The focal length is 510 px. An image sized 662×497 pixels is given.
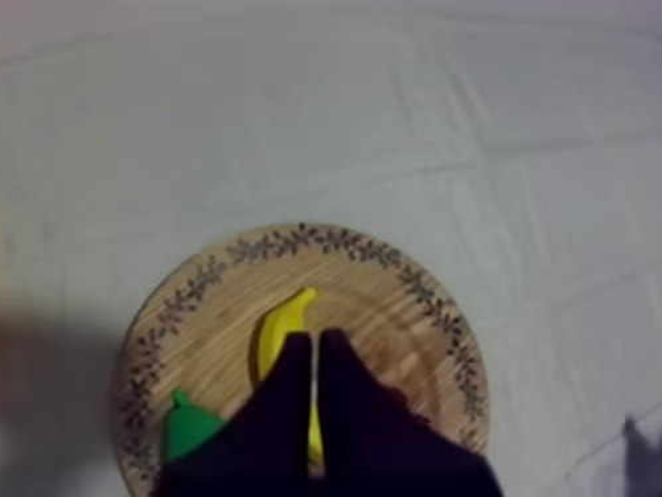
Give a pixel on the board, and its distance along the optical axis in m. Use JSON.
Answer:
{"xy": [393, 311], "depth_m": 0.453}

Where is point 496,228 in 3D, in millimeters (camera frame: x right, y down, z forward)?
(175, -22, 523)

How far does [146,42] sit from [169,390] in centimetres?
33.5

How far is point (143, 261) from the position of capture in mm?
411

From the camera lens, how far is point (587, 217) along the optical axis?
0.568 meters

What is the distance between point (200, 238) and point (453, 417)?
0.275 metres

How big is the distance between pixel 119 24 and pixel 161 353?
1.033 ft

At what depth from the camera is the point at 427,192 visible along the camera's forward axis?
513 millimetres

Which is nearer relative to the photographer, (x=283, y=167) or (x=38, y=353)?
(x=38, y=353)

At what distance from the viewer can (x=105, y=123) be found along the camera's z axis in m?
0.432

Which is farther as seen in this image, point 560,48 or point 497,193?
point 560,48

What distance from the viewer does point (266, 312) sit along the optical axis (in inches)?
16.70

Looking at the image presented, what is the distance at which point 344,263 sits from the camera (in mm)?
451

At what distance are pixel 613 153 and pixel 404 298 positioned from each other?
16.06 inches

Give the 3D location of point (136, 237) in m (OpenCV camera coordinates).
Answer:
(-0.165, -0.010, 0.415)

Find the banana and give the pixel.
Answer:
(287, 324)

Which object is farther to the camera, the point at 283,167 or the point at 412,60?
the point at 412,60

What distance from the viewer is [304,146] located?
48.4 cm

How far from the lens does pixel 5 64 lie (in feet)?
1.351
